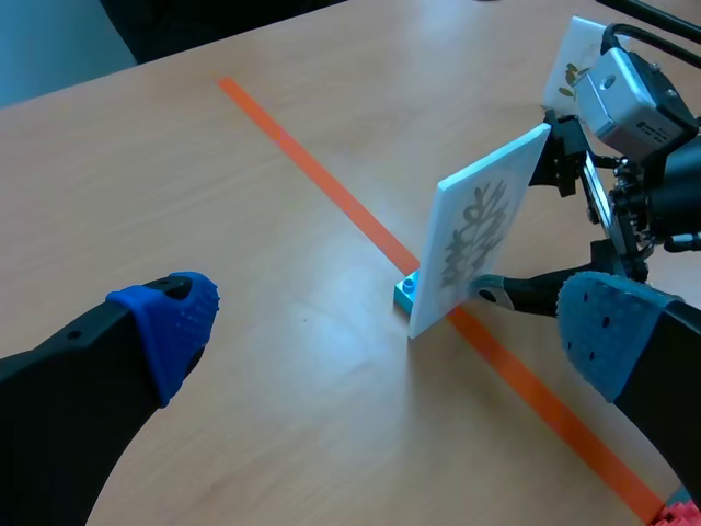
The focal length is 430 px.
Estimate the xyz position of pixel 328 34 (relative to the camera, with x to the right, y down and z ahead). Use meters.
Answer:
(-0.036, -0.322, 0.582)

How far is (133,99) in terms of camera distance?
49.5 centimetres

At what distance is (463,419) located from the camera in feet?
0.960

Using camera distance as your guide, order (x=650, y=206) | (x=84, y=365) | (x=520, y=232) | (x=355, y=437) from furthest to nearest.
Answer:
(x=520, y=232) > (x=355, y=437) > (x=650, y=206) > (x=84, y=365)

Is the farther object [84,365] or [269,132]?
[269,132]

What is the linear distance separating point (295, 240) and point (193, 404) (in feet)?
0.515

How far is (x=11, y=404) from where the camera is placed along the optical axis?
0.061 m

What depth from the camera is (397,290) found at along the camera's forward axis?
33.1 cm

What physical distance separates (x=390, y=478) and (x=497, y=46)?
21.69 inches

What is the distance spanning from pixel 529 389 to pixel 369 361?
115 mm

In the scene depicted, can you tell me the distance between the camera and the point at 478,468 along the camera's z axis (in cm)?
27.5

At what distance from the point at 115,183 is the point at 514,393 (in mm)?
402

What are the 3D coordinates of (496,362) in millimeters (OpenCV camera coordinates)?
(105, 67, 316)

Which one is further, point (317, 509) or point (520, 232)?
point (520, 232)

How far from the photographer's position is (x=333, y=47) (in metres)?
0.563

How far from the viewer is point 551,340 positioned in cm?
32.7

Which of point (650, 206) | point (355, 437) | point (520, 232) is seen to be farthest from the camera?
point (520, 232)

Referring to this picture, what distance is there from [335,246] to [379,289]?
0.189ft

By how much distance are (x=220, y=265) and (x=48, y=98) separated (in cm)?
33.8

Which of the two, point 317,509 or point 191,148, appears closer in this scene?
point 317,509

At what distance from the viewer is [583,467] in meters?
0.275

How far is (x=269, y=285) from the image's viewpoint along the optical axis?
0.352 metres

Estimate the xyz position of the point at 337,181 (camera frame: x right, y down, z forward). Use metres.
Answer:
(-0.016, -0.088, 0.421)
